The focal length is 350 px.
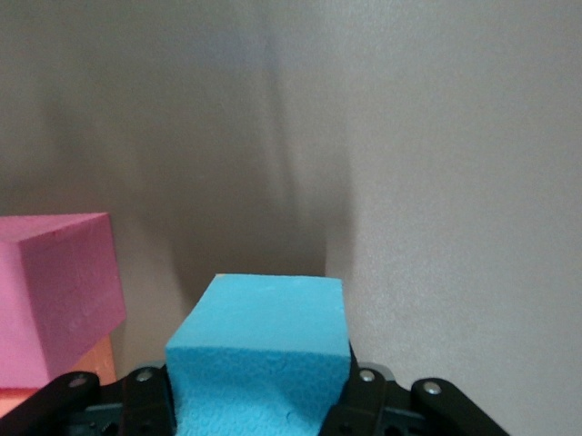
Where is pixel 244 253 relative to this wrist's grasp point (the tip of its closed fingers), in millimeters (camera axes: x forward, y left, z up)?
(18, 15, 46)

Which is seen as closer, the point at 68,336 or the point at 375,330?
the point at 68,336

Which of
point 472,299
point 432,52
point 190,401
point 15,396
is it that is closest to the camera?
point 190,401

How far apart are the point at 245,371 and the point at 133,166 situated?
11.9 centimetres

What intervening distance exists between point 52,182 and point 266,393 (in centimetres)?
15.4

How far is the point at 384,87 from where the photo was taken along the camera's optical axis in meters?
0.16

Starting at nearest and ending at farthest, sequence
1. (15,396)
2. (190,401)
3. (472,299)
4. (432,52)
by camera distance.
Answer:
(190,401) → (15,396) → (432,52) → (472,299)

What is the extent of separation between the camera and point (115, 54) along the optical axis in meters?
0.17

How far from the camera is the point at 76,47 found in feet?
0.54

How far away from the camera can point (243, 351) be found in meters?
0.11

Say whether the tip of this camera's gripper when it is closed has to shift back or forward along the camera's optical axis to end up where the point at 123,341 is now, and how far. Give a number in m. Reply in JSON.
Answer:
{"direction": "forward", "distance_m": 0.032}

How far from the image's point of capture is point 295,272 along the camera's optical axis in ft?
0.60

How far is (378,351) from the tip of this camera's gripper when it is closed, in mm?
62

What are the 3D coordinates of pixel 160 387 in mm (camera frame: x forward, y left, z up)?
(107, 41, -51)

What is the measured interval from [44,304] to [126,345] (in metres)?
0.07

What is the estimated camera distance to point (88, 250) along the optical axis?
0.16 m

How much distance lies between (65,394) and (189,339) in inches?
1.45

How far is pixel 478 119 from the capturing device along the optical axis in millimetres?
164

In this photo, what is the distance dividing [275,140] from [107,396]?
0.12m

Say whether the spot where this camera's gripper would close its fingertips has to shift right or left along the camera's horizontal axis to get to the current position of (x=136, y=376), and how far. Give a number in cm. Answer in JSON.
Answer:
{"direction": "left", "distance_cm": 4.1}

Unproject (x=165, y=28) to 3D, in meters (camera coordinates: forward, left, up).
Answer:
(0.162, 0.059, 0.090)

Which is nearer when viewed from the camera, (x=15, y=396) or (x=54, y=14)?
(x=15, y=396)

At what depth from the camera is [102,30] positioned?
0.535 ft

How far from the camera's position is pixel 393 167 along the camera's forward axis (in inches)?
6.70

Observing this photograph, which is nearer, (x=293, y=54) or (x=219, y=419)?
(x=219, y=419)

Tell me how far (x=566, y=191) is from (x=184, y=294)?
19.9cm

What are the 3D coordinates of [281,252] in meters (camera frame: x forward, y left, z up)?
(0.181, 0.006, -0.016)
